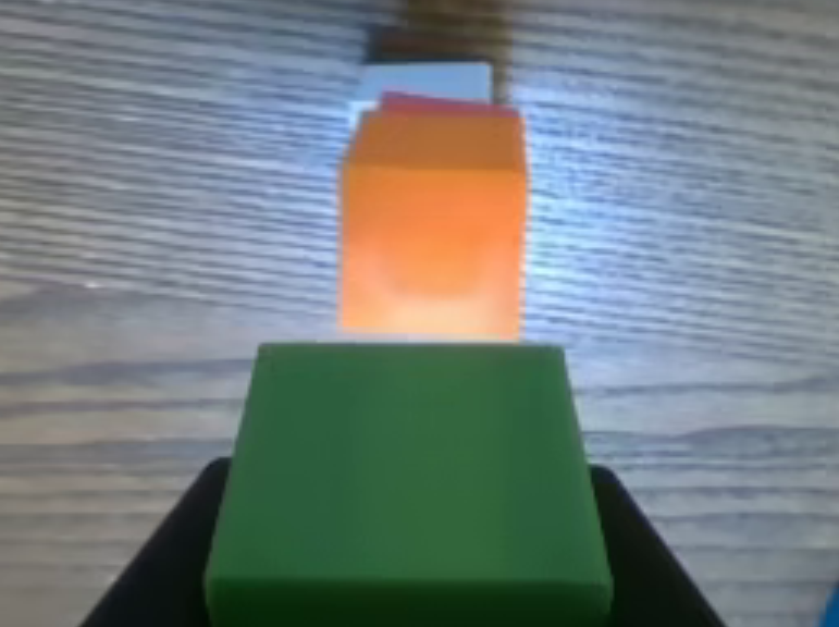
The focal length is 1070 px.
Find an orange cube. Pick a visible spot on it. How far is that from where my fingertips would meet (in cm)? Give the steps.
Where the fingertips would meet: at (406, 522), depth ≈ 9.9 cm
Orange cube: at (432, 164), depth ≈ 16.0 cm
Forward = object depth - fingertip depth = 16.0 - 9.9 = 6.1 cm
Right of the fingertips ≈ 0.4 cm
Down from the fingertips ≈ -3.5 cm
Distance = √(forward² + right² + down²) = √(6.1² + 0.4² + (-3.5)²) = 7.0 cm
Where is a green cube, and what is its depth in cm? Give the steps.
Position in the image: (403, 573)
Edge pixels: (210, 556), (605, 556)
Span in pixels = 605 - 210 = 395 px
Physical span ≈ 2.9 cm
Depth = focal length · physical span / span in pixels = 1070 · 2.9 / 395 = 7.9 cm
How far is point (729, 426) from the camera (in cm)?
24.3
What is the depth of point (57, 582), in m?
0.272
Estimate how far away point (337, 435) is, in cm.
8.7
